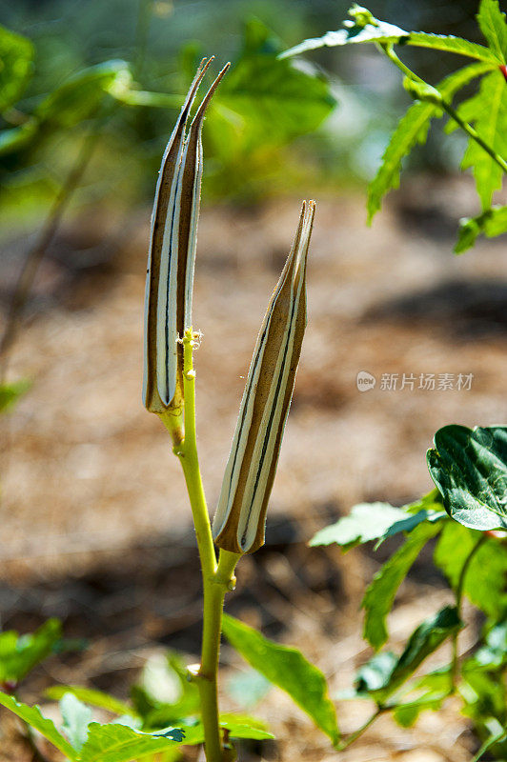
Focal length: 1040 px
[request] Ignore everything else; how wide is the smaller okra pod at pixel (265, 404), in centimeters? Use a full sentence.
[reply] The physical width of the smaller okra pod at pixel (265, 404) comes out to 1.9 cm.
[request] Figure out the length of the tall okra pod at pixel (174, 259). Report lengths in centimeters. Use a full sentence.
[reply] In the real world, the longest dimension of the tall okra pod at pixel (174, 259) is about 15.7 cm.
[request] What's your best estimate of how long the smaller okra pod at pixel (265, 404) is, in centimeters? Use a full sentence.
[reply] The maximum extent of the smaller okra pod at pixel (265, 404) is roughly 14.4 cm.
